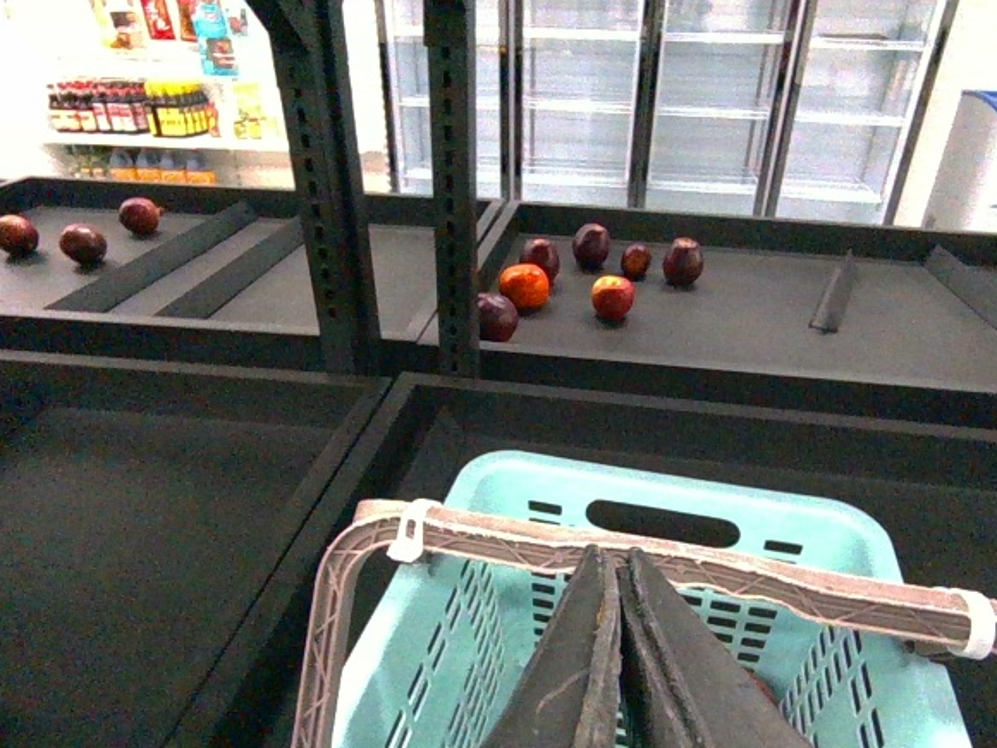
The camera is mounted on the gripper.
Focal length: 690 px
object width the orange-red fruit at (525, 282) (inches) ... 3.5
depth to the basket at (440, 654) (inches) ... 16.4
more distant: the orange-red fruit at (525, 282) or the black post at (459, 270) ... orange-red fruit
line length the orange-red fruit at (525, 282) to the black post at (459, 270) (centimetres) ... 43.9
